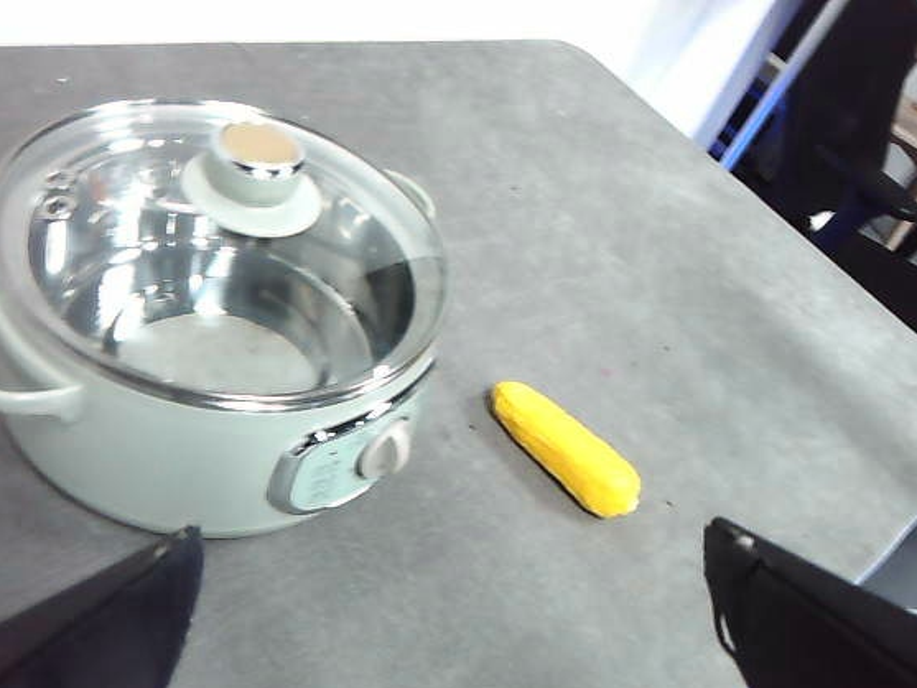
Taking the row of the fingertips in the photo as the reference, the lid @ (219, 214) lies above it.
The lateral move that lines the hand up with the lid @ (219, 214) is 0.12 m to the left.
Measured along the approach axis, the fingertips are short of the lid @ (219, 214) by 0.26 m.
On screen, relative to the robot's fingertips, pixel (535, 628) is lower.
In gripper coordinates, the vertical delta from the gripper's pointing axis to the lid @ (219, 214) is 0.03 m up.
